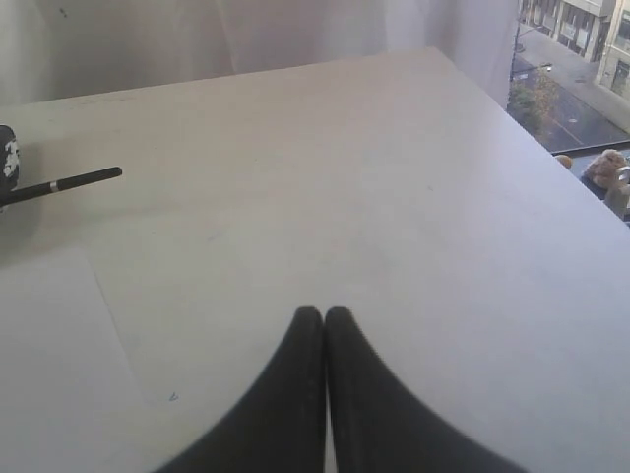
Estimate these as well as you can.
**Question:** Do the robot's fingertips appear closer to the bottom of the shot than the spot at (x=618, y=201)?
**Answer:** yes

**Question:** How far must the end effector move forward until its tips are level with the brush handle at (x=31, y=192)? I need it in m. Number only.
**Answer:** 0.292

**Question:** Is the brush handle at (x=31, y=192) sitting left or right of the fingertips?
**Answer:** left

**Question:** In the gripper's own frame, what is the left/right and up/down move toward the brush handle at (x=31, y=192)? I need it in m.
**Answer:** 0.234 to the left; 0.052 down

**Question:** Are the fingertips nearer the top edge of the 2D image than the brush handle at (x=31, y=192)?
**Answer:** no

